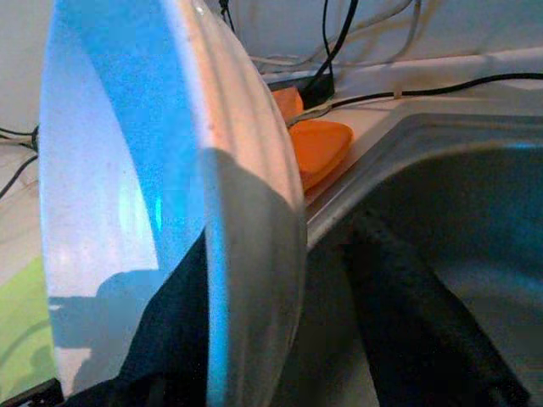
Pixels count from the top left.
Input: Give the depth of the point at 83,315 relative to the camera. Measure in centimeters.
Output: 17.6 centimeters
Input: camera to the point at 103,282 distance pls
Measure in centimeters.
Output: 18.4 centimeters
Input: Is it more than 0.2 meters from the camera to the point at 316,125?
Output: yes
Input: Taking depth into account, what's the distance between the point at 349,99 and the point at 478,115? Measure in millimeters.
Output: 170 millimeters
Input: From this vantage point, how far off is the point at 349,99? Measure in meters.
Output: 0.471 meters
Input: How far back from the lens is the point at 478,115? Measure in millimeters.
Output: 348 millimeters
